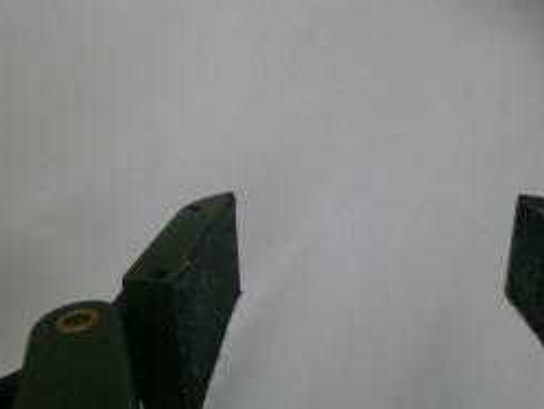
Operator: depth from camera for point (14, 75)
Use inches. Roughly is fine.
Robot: Approx. 7 in
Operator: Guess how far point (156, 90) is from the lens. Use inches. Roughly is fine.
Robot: Approx. 8 in
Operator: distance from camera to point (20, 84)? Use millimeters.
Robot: Approx. 189 mm
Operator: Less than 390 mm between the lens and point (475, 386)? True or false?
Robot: True
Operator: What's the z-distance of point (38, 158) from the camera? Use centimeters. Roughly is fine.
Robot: Approx. 18 cm
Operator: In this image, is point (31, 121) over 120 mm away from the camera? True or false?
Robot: True
